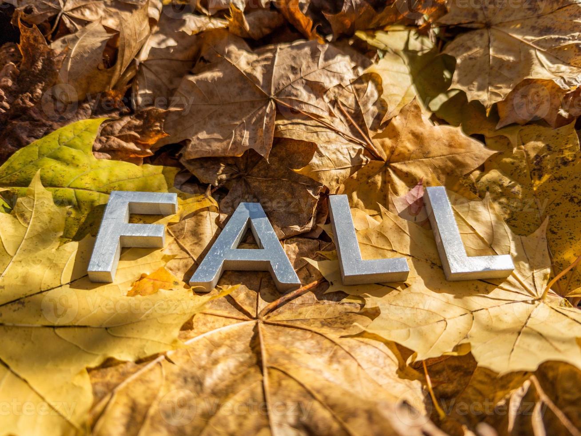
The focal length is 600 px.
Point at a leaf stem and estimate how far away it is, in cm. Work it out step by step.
Pixel: (289, 297)
Edges: (258, 314), (324, 278)
Apparent size = sqrt((324 - 258)^2 + (314 - 278)^2) = 75 px
Physical size ≈ 2.7 cm
Depth = focal length * physical size / apparent size = 600 * 2.7 / 75 = 21.6 cm
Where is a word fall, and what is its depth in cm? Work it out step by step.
Pixel: (274, 250)
Edges: (97, 236), (509, 256)
Apparent size = sqrt((509 - 97)^2 + (256 - 236)^2) = 412 px
Physical size ≈ 15.3 cm
Depth = focal length * physical size / apparent size = 600 * 15.3 / 412 = 22.3 cm
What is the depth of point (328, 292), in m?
0.221
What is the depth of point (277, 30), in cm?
27.3
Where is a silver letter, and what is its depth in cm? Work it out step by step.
Pixel: (246, 256)
Edges: (204, 257), (281, 247)
Apparent size = sqrt((281 - 204)^2 + (257 - 247)^2) = 78 px
Physical size ≈ 2.9 cm
Depth = focal length * physical size / apparent size = 600 * 2.9 / 78 = 22.3 cm
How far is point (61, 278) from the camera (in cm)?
20.3
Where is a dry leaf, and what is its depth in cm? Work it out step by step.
Pixel: (264, 370)
Edges: (97, 379), (397, 358)
Apparent size = sqrt((397 - 97)^2 + (379 - 358)^2) = 301 px
Physical size ≈ 9.3 cm
Depth = focal length * physical size / apparent size = 600 * 9.3 / 301 = 18.5 cm
